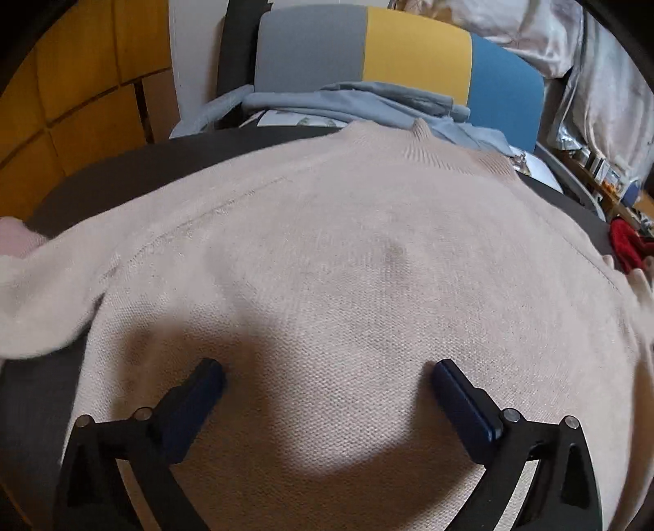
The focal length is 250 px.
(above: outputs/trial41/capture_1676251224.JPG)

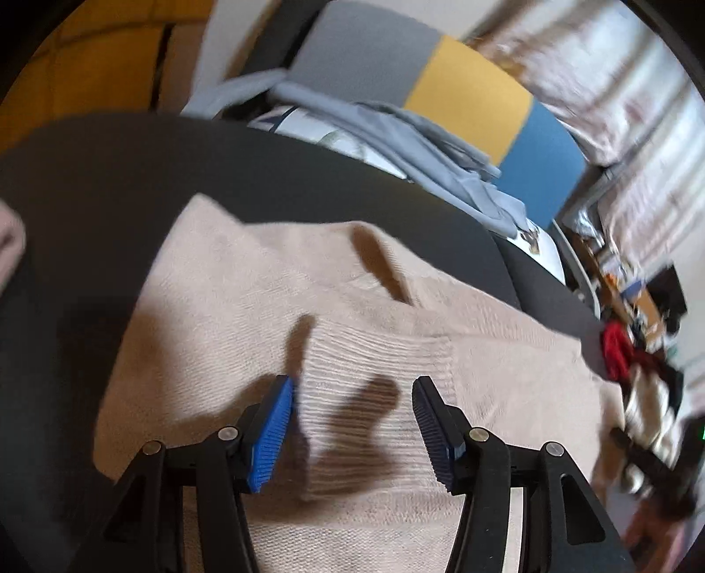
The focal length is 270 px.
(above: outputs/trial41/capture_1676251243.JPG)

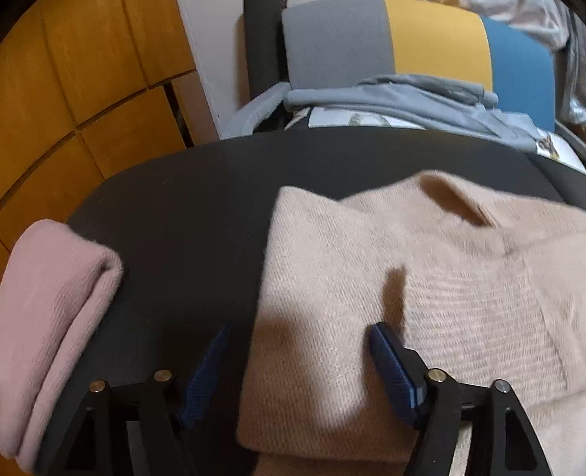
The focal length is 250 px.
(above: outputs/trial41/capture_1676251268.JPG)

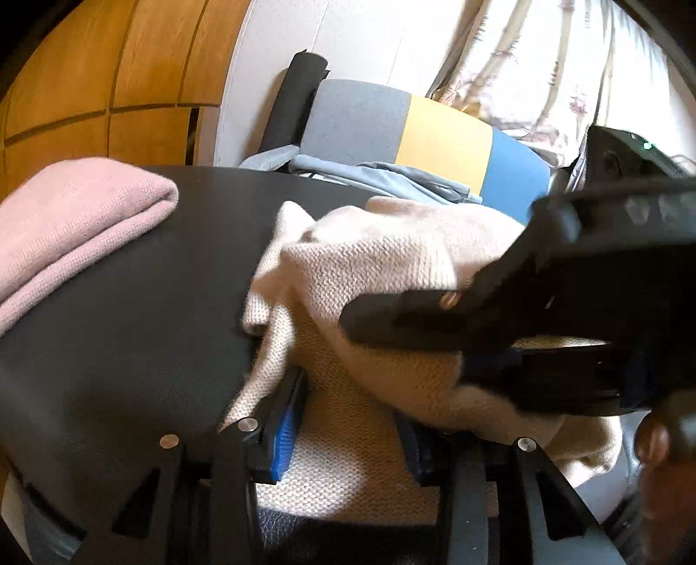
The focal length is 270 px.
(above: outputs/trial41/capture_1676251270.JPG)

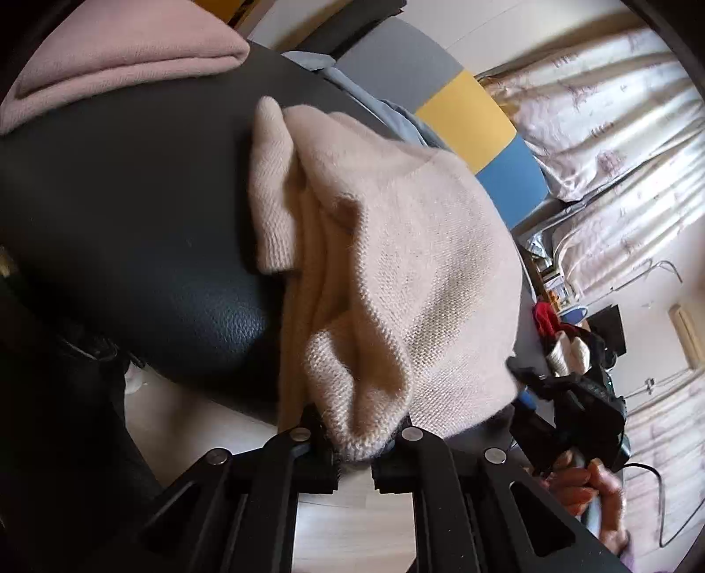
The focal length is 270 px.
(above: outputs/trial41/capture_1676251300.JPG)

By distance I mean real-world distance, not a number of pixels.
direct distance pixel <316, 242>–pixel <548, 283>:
163.4 cm
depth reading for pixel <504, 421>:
24.4 cm
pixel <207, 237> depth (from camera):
12.2 cm
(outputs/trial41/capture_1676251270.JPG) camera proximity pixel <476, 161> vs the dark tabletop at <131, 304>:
the dark tabletop at <131, 304>
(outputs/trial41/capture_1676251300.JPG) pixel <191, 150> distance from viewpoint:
13.4 cm
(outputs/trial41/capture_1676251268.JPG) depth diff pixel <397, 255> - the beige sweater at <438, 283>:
2.7 cm
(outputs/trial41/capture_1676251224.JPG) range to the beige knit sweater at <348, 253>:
15.7 cm
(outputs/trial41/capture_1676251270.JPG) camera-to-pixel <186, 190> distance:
32.8 cm
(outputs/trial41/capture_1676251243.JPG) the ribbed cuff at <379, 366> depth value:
12.0 cm
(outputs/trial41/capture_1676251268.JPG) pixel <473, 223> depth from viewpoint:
13.9 cm
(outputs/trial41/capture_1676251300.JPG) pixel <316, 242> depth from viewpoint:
11.8 cm
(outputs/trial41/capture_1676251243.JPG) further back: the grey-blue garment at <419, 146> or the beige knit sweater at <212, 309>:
the grey-blue garment
